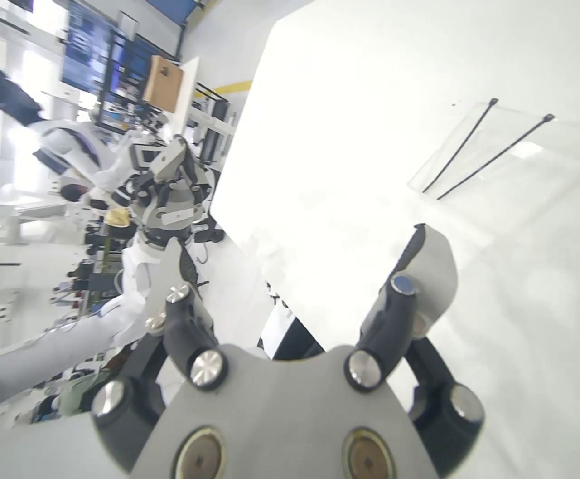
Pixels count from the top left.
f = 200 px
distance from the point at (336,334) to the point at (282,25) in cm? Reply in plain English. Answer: Roughly 74.9 centimeters.
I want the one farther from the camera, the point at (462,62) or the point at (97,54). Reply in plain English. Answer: That would be the point at (97,54).
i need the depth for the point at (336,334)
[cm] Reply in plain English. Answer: It's 28.8 centimeters away.
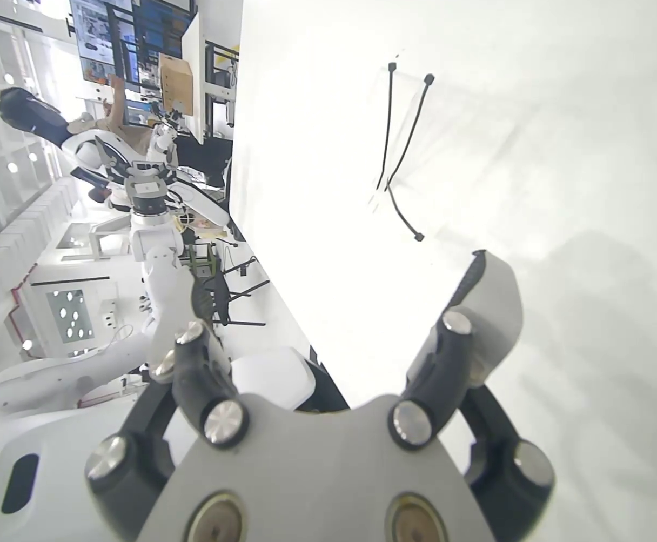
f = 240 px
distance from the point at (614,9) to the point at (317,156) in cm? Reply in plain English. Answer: Roughly 27.3 centimeters.
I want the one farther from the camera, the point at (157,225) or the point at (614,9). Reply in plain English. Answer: That would be the point at (157,225).
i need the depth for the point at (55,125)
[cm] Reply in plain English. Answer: It's 132.2 centimeters away.
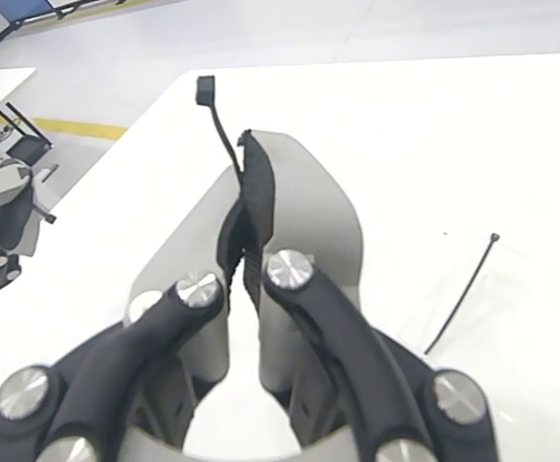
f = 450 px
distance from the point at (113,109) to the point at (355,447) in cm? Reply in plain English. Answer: Roughly 257.2 centimeters.
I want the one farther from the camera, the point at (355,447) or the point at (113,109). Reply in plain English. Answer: That would be the point at (113,109).
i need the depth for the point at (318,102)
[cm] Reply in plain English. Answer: It's 53.4 centimeters away.
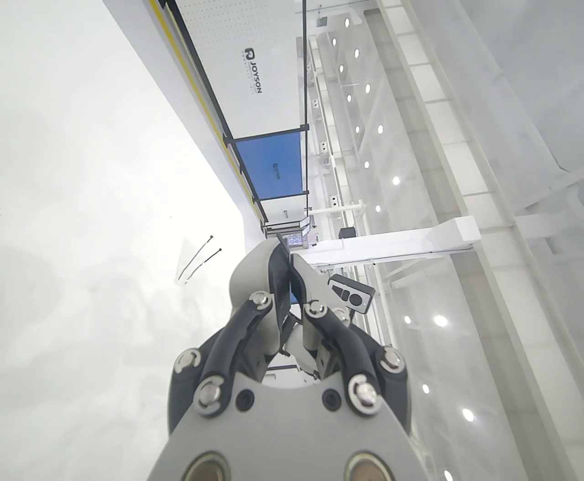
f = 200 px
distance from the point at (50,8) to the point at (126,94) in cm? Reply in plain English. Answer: Roughly 8.2 centimeters.
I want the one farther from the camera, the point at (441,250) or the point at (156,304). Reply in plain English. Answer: That would be the point at (441,250).
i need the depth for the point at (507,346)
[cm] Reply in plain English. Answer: It's 284.3 centimeters away.
